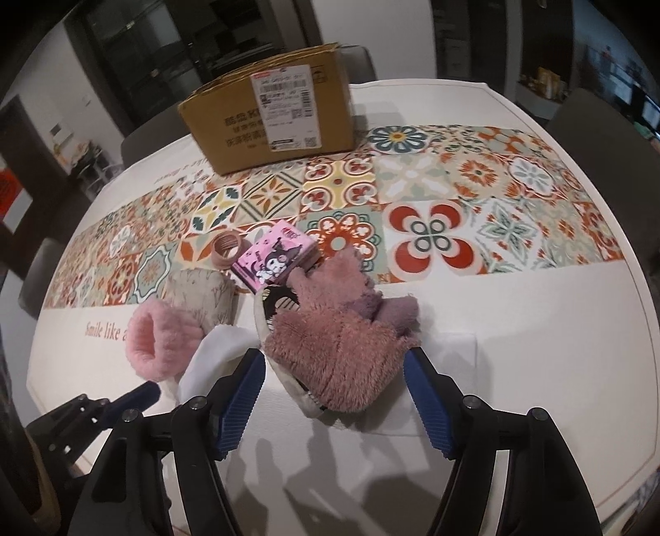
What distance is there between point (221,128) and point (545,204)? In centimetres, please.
43.5 cm

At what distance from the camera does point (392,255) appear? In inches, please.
8.8 in

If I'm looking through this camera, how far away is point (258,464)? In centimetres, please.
15.7 cm

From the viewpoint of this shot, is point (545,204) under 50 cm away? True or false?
true

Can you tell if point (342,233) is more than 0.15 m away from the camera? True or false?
true

